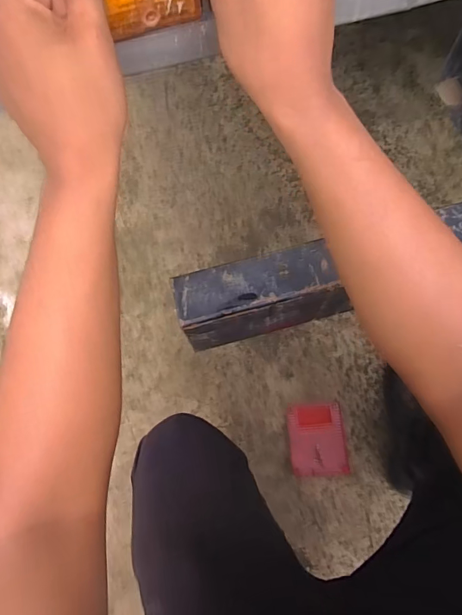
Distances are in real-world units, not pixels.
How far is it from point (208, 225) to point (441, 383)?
2.678ft

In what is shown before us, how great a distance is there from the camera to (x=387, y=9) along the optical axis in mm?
336

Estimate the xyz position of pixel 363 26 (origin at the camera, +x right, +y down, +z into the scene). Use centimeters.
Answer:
(39.6, -83.7, 119.3)

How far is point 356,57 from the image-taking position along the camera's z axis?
119.3 cm

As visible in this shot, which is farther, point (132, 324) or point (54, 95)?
point (132, 324)

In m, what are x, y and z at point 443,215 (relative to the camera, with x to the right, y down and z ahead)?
(0.234, -0.102, 0.442)

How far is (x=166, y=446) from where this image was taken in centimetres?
58.4

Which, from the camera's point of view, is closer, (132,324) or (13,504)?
(13,504)

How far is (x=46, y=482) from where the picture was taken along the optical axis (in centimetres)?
25.8

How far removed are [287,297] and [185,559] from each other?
0.335 m

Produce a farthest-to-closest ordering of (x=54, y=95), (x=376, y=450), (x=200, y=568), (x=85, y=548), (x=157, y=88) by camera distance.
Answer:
(x=157, y=88) → (x=376, y=450) → (x=200, y=568) → (x=85, y=548) → (x=54, y=95)

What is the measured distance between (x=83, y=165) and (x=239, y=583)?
1.522 ft

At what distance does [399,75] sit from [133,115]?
76.3 centimetres

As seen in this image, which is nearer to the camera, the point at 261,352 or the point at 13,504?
the point at 13,504

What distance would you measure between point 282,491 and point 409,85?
1.111 m

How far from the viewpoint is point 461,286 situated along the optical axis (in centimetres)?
27.1

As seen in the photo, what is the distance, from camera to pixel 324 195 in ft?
0.903

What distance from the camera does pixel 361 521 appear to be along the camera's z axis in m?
0.800

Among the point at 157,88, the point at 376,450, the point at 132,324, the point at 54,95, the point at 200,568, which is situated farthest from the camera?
the point at 157,88

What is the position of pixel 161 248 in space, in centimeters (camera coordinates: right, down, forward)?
(-17.5, -14.9, 100.8)

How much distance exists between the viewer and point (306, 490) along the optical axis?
824 mm

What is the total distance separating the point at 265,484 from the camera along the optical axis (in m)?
0.830

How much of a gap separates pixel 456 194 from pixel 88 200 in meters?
1.026
